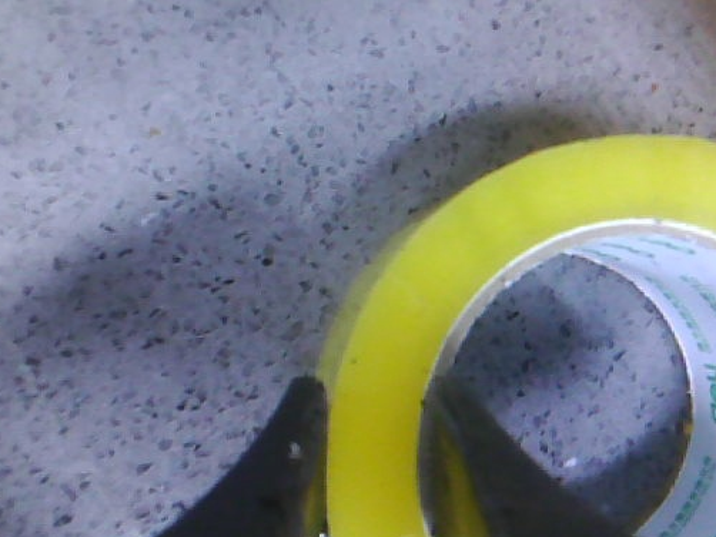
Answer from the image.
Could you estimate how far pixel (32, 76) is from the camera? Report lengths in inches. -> about 6 in
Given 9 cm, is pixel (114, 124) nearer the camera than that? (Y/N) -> N
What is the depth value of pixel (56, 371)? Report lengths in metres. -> about 0.15 m
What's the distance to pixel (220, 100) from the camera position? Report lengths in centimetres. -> about 16 cm
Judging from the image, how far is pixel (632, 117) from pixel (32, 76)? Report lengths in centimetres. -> about 14 cm
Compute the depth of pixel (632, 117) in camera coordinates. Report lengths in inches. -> about 7 in
